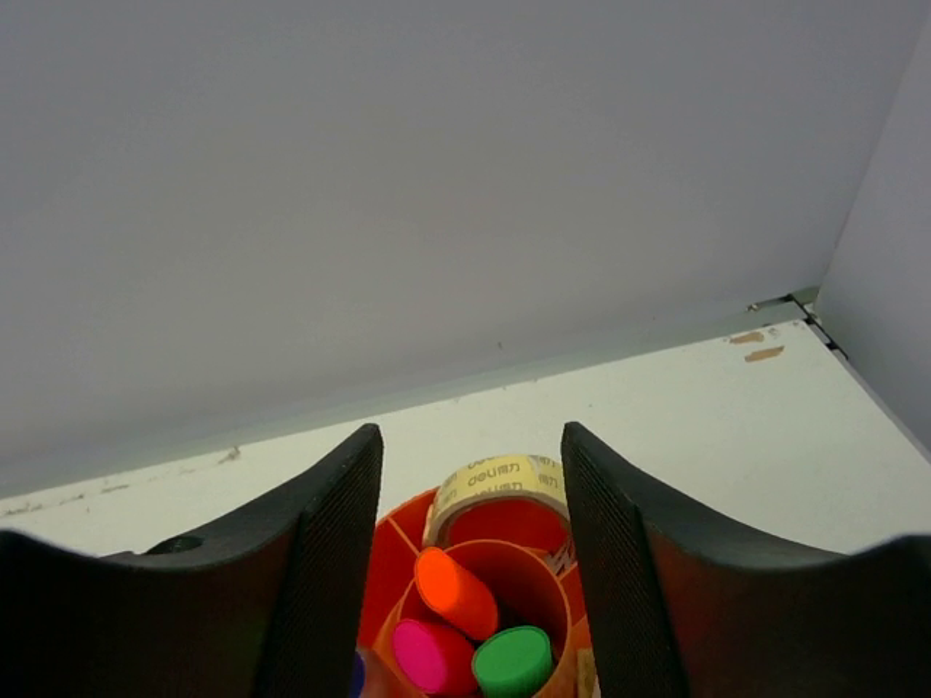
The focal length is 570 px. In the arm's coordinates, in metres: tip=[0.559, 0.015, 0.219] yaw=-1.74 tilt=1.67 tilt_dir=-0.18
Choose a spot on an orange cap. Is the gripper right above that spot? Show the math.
Orange cap: at (451, 589)
Where the gripper would land: (514, 597)
Offset right in the picture ≈ -0.019 m
Offset up in the picture ≈ -0.010 m
Picture right, in the arm's axes = (cos(yaw), sin(yaw)) = (cos(-1.74), sin(-1.74)) = (-0.168, -0.986)
Picture up, in the arm's axes = (-sin(yaw), cos(yaw)) = (0.986, -0.168)
Move = offset right · picture right + offset up · picture up = -0.019 · (-0.168, -0.986) + (-0.010) · (0.986, -0.168) = (-0.007, 0.020) m
Goal = tip + move = (0.559, 0.015) + (-0.007, 0.020) = (0.552, 0.035) m
Length of the move = √((-0.007)² + 0.020²) = 0.021 m
Lined up (within 0.02 m)? 0.021 ≥ 0.02, so no
